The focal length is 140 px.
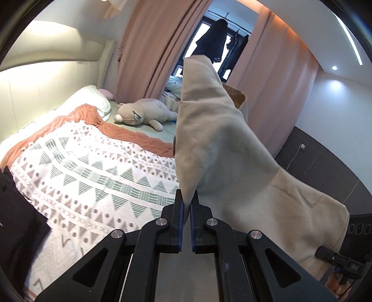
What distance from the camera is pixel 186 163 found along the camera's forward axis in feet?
0.388

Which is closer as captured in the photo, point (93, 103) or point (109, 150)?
point (109, 150)

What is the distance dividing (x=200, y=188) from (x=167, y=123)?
1300 mm

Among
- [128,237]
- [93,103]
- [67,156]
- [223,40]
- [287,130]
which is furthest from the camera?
[287,130]

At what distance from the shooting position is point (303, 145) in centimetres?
146.0

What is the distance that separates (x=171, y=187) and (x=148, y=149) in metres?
0.310

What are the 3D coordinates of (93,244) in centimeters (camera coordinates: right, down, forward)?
(-26.0, 24.8, 29.2)

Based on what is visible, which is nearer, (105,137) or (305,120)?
(105,137)

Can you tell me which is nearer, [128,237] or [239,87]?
[128,237]

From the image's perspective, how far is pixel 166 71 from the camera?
123.8 cm

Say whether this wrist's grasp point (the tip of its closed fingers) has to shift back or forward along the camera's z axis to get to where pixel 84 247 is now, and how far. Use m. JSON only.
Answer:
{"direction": "forward", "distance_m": 0.135}

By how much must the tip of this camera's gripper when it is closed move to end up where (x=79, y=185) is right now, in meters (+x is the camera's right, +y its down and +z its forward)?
(-0.402, 0.075, 0.299)

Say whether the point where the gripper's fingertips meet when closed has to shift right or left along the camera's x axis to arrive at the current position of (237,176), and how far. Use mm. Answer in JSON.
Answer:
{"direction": "right", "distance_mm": 54}

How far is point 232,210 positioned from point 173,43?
151.1cm

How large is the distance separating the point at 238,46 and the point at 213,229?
2279mm

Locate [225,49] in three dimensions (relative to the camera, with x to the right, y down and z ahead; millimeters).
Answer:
(591, -1580, 1603)

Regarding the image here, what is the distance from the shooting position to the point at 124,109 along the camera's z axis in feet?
3.199

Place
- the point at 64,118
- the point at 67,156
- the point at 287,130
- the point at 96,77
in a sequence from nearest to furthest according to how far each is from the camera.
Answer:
the point at 67,156 < the point at 64,118 < the point at 96,77 < the point at 287,130

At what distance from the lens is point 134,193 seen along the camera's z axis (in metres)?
0.542

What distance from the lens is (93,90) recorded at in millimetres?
951

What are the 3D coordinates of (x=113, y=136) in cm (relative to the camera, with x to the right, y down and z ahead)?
(-43.4, -12.6, 79.6)

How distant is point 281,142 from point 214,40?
5.539 feet

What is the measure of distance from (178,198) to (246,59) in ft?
5.564

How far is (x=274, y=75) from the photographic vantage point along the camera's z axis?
1.294 meters

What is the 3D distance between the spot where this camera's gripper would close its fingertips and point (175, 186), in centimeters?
56.0

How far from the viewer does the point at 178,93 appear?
5.138 ft

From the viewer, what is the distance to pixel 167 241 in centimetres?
6.6
